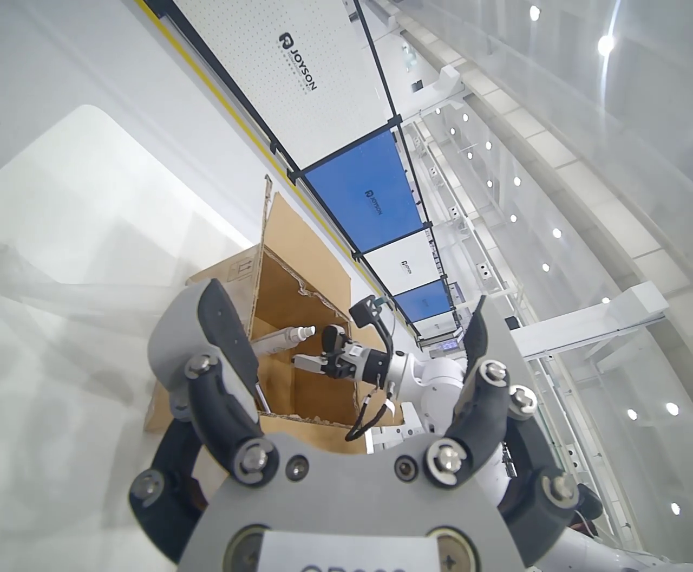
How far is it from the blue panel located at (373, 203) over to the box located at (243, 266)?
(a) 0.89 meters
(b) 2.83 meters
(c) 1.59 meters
b
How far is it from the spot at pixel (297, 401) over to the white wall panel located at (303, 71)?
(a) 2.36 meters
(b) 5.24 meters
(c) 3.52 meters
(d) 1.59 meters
a
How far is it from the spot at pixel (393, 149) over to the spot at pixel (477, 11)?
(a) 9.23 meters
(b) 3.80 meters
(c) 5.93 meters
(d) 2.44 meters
c
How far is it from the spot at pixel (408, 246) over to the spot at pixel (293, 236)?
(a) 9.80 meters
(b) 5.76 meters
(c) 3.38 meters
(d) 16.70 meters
c
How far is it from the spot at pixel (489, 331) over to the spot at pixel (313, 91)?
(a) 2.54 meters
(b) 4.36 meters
a
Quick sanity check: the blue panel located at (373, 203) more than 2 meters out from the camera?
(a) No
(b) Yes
b
